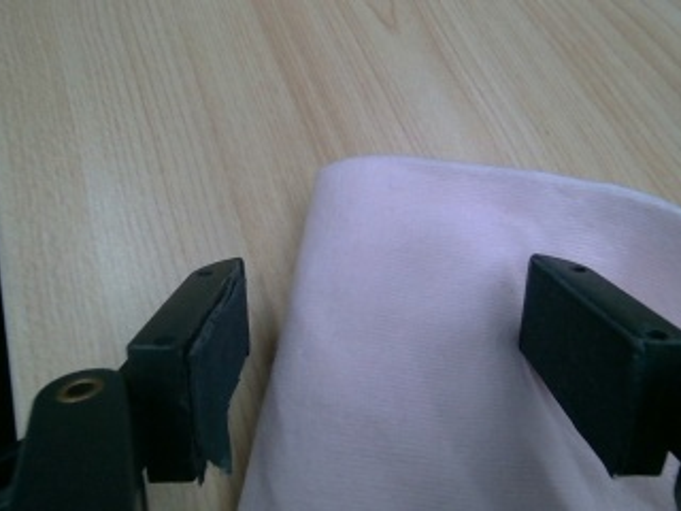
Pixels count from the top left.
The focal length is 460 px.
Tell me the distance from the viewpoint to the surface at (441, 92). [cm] 14.5 centimetres.
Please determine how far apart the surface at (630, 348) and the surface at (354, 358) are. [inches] 1.9 inches.
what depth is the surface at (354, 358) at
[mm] 90 millimetres.
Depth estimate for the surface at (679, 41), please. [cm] 16.5 centimetres.
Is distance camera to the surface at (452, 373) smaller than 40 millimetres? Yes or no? No.
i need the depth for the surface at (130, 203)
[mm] 121 millimetres.
